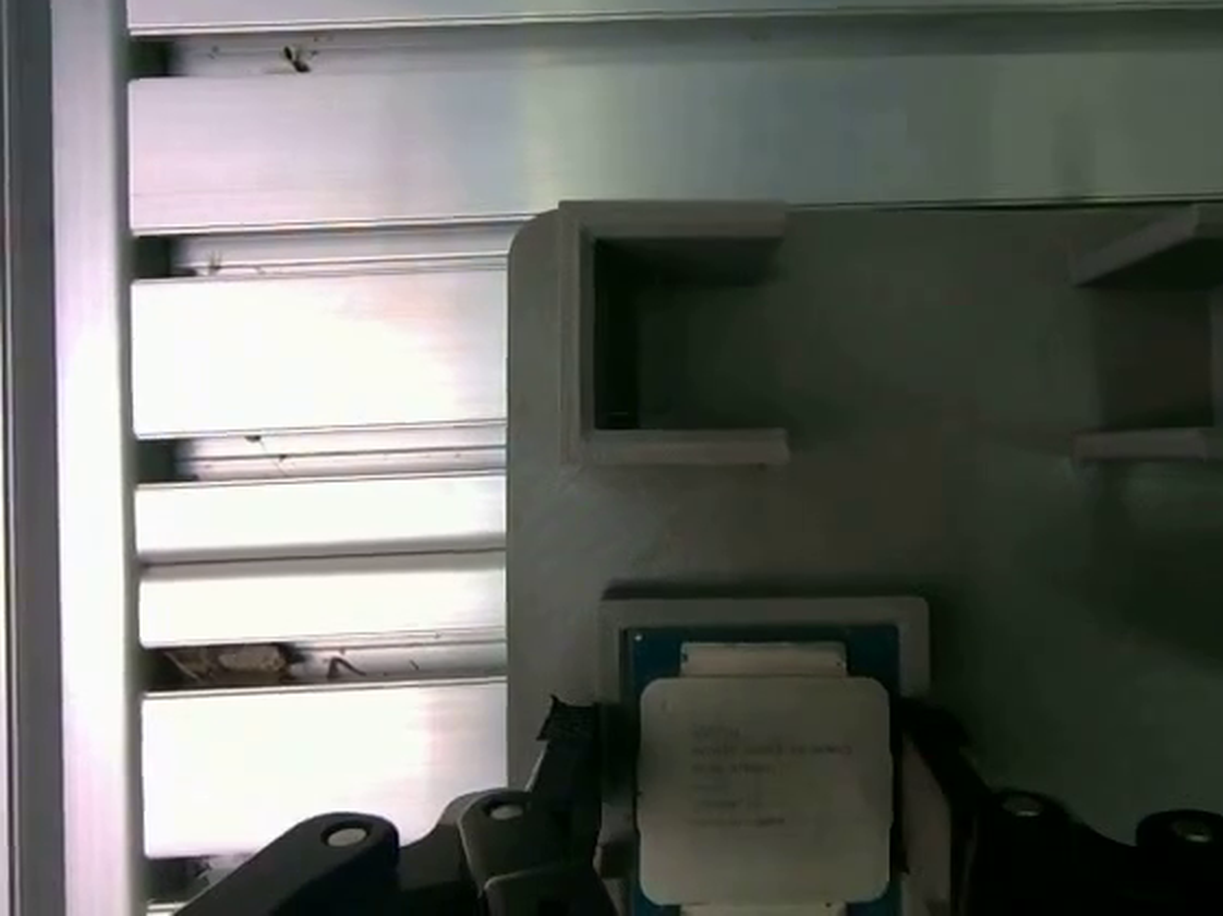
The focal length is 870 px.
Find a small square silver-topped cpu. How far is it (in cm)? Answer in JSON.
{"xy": [764, 805], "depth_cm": 14.6}
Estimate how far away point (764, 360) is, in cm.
16.4
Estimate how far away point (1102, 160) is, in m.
0.172
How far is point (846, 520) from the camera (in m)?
0.163
